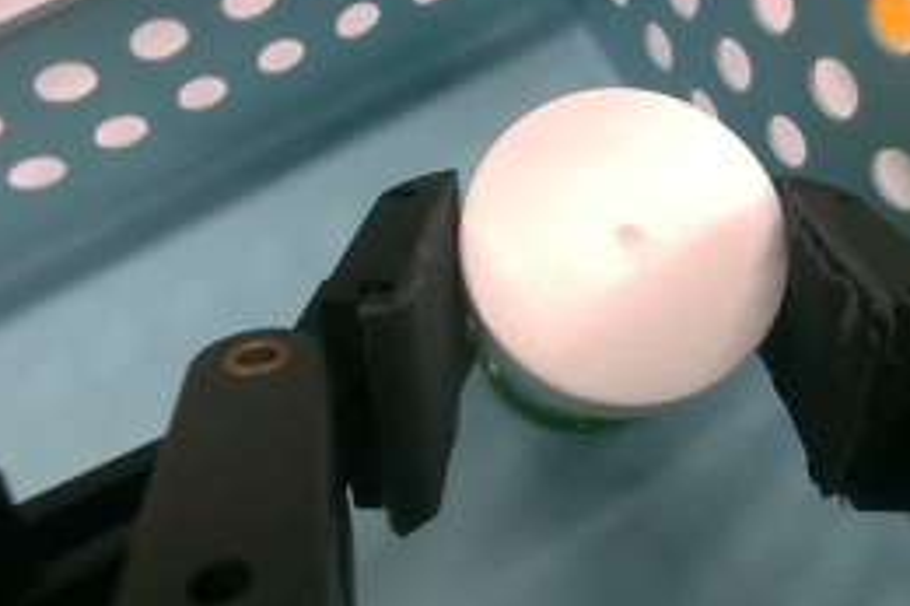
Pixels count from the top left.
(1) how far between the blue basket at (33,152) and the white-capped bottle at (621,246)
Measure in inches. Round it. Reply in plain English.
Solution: The estimated distance from the white-capped bottle at (621,246) to the blue basket at (33,152) is 4 in.
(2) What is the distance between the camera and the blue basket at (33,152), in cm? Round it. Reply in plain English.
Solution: The blue basket at (33,152) is at a depth of 12 cm.
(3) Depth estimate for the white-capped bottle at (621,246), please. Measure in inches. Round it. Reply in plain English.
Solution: From where the picture was taken, the white-capped bottle at (621,246) is about 3 in away.
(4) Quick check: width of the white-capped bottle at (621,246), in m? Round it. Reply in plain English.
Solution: The span of the white-capped bottle at (621,246) from edge to edge is 0.04 m.
